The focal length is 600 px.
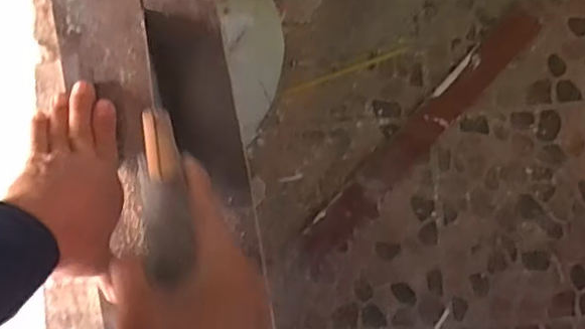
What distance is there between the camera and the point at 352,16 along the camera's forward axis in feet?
3.267

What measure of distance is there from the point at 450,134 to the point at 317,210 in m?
0.247

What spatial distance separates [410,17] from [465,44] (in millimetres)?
101

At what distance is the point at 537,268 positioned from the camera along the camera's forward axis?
0.940m

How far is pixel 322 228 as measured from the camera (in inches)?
38.31

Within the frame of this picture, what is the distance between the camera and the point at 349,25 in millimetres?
993

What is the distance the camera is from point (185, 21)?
1.709 ft

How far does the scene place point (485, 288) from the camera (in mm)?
941

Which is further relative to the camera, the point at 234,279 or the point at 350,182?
the point at 350,182

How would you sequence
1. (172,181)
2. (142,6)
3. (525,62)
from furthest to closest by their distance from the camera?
1. (525,62)
2. (142,6)
3. (172,181)

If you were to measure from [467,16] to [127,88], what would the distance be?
65.3 centimetres

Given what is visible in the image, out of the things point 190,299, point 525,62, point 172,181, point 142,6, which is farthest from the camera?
point 525,62

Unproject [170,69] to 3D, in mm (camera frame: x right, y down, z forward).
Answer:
(-106, -82, 518)

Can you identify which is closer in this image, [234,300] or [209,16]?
[234,300]

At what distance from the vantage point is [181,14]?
1.713 feet

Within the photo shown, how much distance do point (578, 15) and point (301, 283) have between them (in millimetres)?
626

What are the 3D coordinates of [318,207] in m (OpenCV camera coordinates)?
(0.043, 0.071, 0.976)

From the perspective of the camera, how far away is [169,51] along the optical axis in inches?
20.40

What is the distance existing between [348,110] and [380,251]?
236mm

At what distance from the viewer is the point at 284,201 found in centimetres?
98.0

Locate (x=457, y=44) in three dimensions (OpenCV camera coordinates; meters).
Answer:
(0.270, -0.196, 0.970)

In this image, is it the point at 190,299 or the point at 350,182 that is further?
the point at 350,182

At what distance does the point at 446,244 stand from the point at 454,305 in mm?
95
